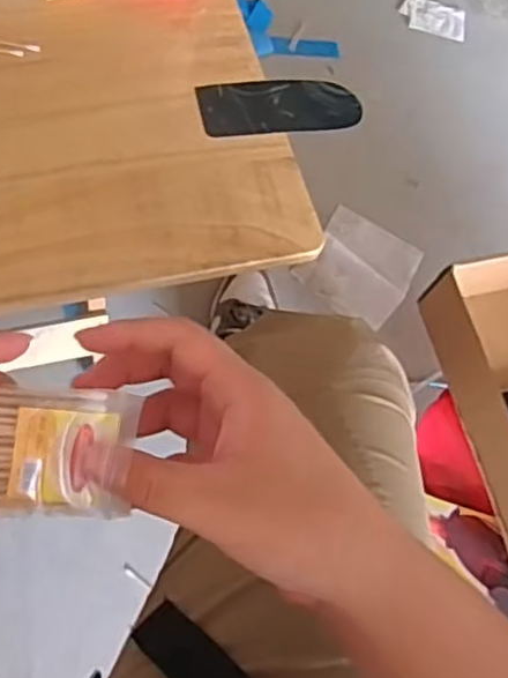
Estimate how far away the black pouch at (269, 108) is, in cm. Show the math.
Edges: (199, 112), (361, 102)
Physical size ≈ 16.1 cm
Apparent size = √((361 − 199)² + (112 − 102)²) = 162 px
Focal length ≈ 760 px
Distance = focal length × physical size ÷ apparent size = 760 × 16.1 ÷ 162 = 75.5 cm
